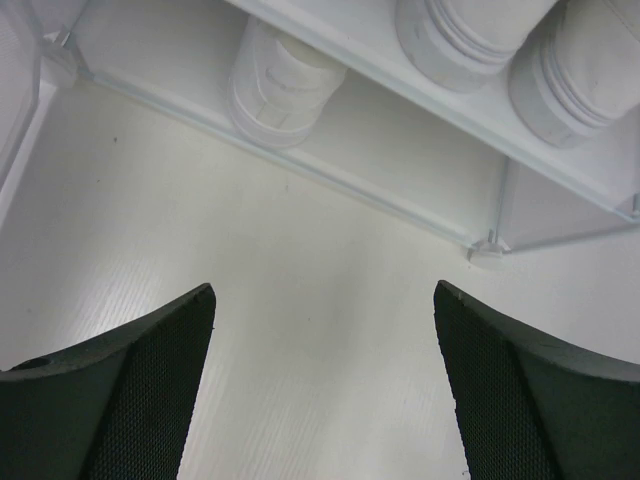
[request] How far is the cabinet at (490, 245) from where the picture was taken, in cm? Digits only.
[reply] 37.8
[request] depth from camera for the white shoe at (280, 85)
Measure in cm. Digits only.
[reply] 24.6
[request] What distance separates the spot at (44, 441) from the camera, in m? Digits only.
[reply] 0.062
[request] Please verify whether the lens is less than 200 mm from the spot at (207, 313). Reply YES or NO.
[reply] YES
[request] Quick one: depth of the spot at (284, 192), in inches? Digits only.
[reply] 13.3
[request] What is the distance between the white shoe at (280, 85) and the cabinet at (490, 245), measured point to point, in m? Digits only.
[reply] 0.252
